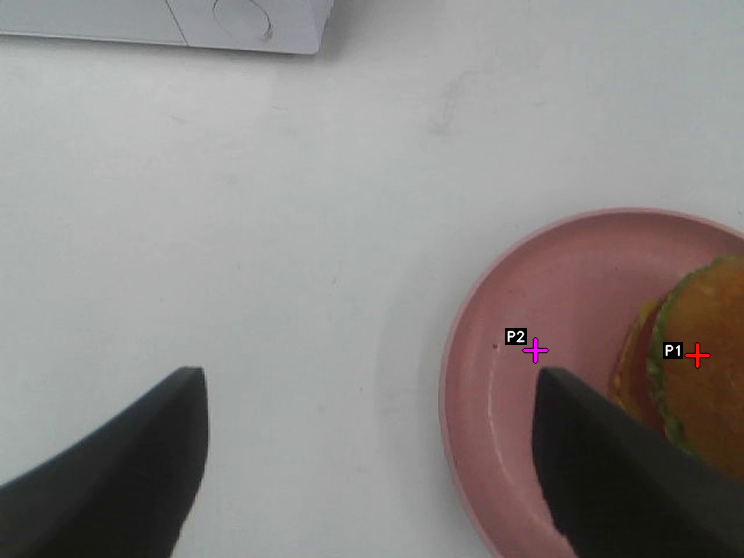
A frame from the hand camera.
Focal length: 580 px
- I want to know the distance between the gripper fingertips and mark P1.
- 7.0 in
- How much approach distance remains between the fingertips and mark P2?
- 7.0 in
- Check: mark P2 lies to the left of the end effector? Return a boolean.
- false
